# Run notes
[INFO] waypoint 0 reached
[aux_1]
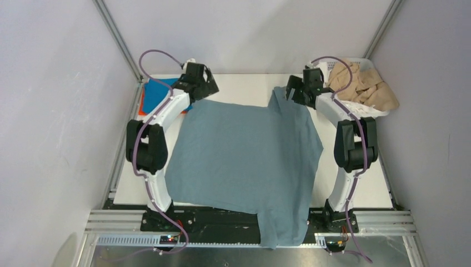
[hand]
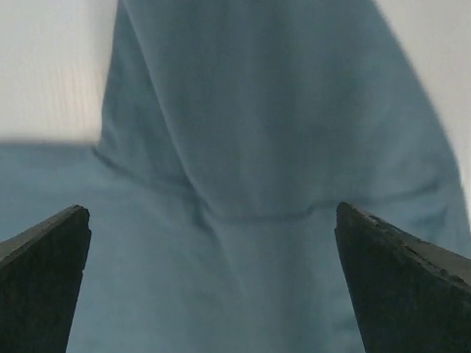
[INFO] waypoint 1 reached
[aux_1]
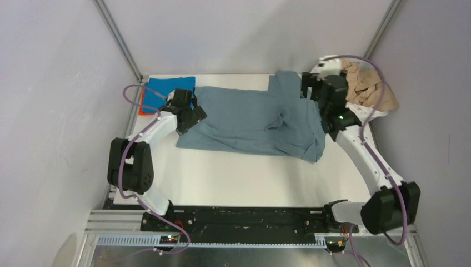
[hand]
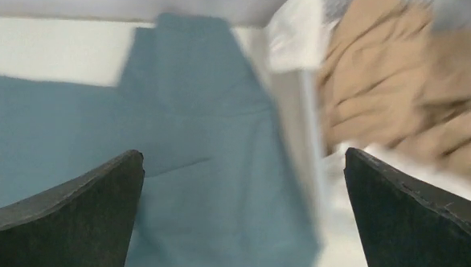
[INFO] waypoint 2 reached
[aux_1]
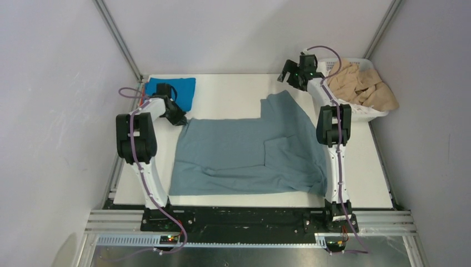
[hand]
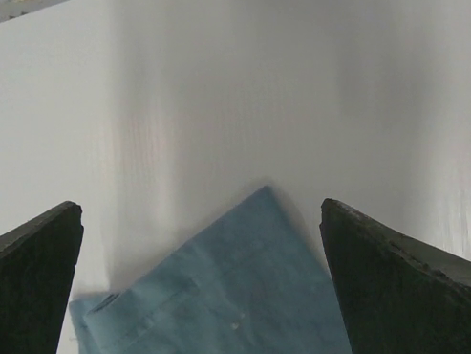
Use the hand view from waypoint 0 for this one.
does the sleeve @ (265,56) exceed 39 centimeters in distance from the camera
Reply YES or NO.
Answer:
NO.
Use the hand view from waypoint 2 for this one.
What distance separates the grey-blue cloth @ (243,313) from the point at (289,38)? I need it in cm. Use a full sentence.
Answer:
The estimated distance from the point at (289,38) to the grey-blue cloth @ (243,313) is 13.4 centimeters.
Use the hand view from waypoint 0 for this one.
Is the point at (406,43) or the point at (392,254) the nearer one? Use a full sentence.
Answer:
Of the two, the point at (406,43) and the point at (392,254), the one nearest the camera is the point at (392,254).
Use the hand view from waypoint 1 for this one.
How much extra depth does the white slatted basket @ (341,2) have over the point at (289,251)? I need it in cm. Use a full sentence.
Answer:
Taking the point at (289,251) as the reference, the white slatted basket @ (341,2) is farther away by 7.6 centimeters.
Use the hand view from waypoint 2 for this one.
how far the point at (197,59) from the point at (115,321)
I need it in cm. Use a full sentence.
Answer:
The actual distance between the point at (197,59) and the point at (115,321) is close to 15.1 centimeters.
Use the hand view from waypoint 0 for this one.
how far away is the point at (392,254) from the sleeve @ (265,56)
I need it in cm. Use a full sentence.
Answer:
The sleeve @ (265,56) and the point at (392,254) sit about 15.5 centimeters from each other.
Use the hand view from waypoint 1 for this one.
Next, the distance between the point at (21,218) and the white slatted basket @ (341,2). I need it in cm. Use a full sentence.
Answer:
Between the point at (21,218) and the white slatted basket @ (341,2), the distance is 50.5 centimeters.
